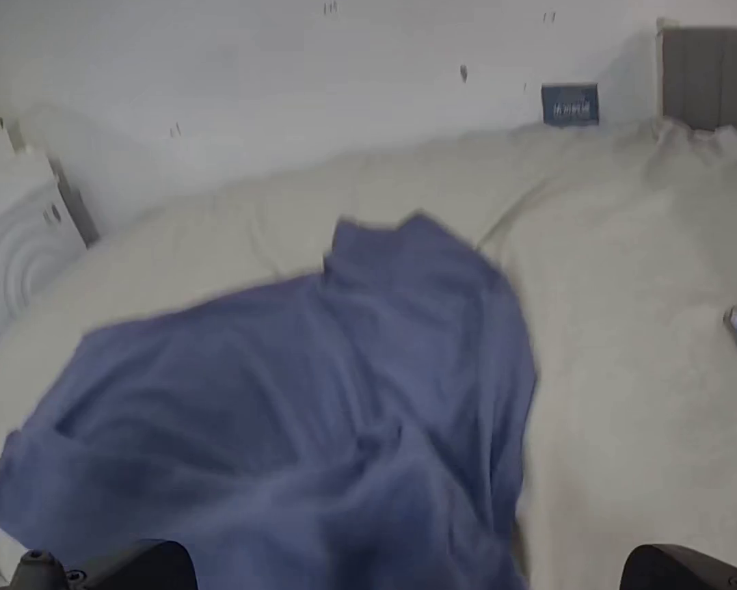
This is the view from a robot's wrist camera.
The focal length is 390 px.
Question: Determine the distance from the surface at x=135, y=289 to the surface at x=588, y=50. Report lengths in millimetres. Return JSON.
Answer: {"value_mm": 1302}

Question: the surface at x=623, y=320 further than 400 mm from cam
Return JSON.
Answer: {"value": false}

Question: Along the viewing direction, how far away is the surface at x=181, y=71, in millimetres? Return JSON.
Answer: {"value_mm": 1135}

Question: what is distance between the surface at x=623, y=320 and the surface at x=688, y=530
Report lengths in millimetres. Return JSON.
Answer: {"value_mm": 186}

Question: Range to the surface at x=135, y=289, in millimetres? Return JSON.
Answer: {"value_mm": 651}

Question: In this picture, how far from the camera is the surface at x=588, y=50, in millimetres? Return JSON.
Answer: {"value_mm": 897}

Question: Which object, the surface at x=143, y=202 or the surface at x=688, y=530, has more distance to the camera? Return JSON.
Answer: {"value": "surface at x=143, y=202"}

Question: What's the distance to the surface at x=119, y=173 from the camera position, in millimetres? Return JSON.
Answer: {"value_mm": 1369}

